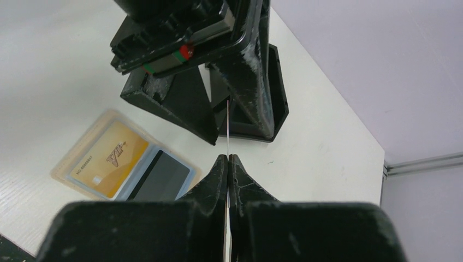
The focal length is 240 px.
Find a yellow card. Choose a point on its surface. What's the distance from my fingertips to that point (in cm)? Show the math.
Where the fingertips would meet: at (227, 158), depth ≈ 15.0 cm
Yellow card: at (101, 171), depth ≈ 28.1 cm
Ahead = object depth - fingertip depth = 28.1 - 15.0 = 13.1 cm
Right of the fingertips ≈ -15.2 cm
Down from the fingertips ≈ 3.1 cm
Total distance = √(ahead² + right² + down²) = √(13.1² + (-15.2)² + 3.1²) = 20.3 cm
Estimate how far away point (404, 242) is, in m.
0.605
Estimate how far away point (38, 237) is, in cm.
23.7
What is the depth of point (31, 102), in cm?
26.9
